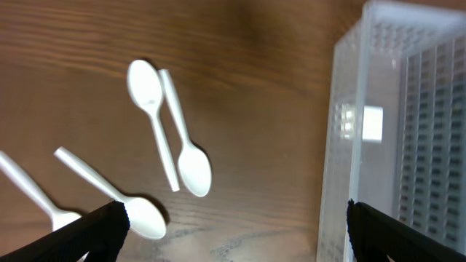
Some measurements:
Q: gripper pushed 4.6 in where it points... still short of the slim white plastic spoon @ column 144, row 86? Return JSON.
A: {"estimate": true}
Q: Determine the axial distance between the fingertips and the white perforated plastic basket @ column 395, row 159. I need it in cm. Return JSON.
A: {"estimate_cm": 20.4}
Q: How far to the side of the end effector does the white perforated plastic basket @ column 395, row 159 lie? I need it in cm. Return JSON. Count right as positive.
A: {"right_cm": 22.3}
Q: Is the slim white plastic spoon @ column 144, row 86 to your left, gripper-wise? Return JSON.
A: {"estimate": true}
